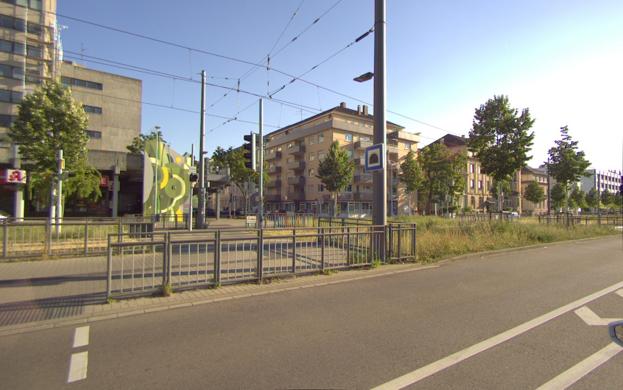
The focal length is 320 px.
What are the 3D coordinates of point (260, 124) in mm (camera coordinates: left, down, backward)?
(1678, -2184, -9961)

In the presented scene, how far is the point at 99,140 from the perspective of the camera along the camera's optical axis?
157 feet

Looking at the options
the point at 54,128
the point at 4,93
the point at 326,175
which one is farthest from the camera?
the point at 4,93

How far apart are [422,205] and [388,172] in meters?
14.9

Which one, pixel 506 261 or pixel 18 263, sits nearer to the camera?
pixel 18 263

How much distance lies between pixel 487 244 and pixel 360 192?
1663 inches

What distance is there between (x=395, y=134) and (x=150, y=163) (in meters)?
41.0

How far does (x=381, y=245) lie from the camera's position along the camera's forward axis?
778cm

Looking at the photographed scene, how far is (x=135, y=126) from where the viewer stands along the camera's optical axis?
50.7m

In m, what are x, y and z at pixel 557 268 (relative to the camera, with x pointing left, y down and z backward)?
(-5.84, 1.63, -7.66)

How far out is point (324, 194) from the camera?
52.4 m

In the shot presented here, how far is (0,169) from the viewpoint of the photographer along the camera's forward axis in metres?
27.8

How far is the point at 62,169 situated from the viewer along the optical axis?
15091mm

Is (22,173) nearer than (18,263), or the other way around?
(18,263)

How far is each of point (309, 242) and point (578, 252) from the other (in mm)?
8719

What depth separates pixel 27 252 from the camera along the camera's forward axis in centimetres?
888

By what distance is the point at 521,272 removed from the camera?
7096mm

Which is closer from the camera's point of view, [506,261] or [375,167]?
[375,167]

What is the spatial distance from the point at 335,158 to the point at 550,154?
1398cm

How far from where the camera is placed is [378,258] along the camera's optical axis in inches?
304

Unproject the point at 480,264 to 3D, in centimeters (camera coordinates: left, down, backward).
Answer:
(-413, 159, -791)

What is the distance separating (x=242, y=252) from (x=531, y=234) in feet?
39.8

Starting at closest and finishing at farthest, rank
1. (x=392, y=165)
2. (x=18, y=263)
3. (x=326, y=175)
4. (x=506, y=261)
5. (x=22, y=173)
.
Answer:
1. (x=18, y=263)
2. (x=506, y=261)
3. (x=326, y=175)
4. (x=22, y=173)
5. (x=392, y=165)
